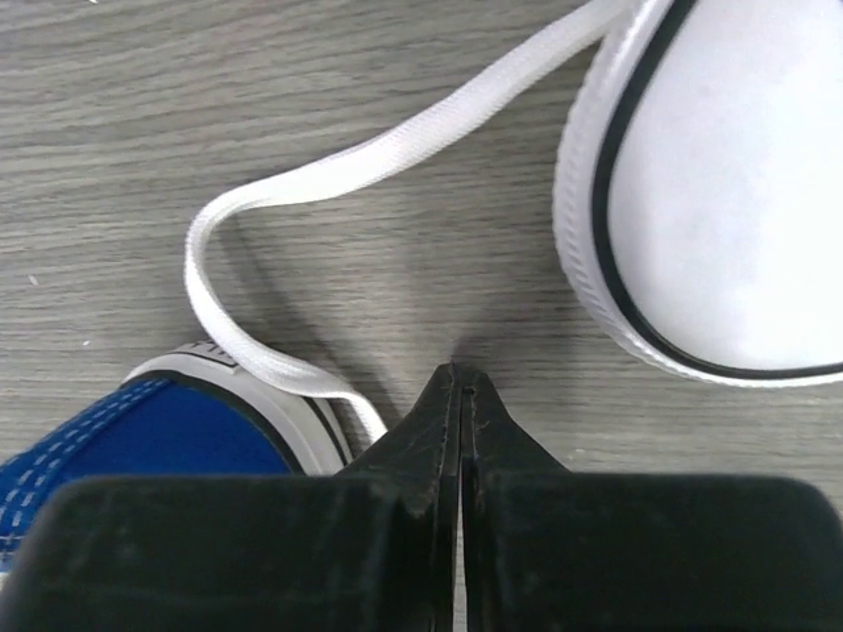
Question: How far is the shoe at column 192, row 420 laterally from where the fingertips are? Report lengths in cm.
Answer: 6.3 to the left

